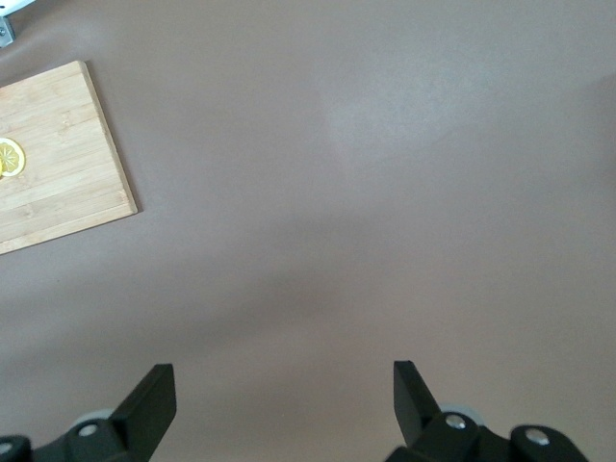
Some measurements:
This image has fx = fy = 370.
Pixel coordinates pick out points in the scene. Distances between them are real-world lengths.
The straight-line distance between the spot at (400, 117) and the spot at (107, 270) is 530 mm.
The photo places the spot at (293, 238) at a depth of 577 mm.
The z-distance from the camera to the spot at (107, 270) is 620 mm.
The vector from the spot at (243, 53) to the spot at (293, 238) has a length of 281 mm.
